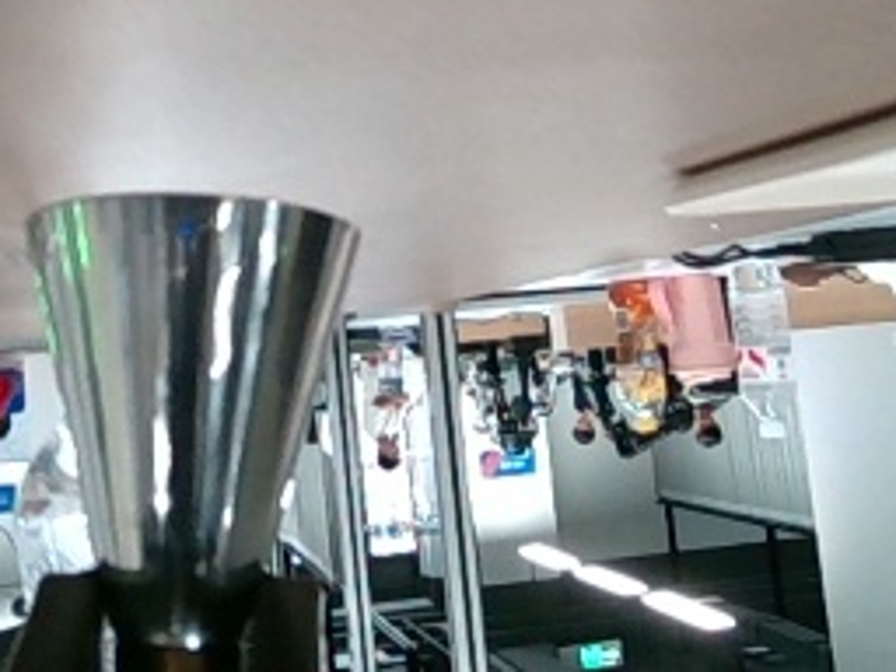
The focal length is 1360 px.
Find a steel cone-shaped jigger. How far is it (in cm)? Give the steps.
Position in the image: (190, 302)
Opposite edges: (192, 197), (192, 645)
Apparent size = 645 - 197 = 448 px
Actual size ≈ 4.9 cm
Depth = focal length · actual size / apparent size = 1360 · 4.9 / 448 = 14.9 cm
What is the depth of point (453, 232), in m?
0.797
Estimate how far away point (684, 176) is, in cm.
59.4
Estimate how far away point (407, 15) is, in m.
0.276
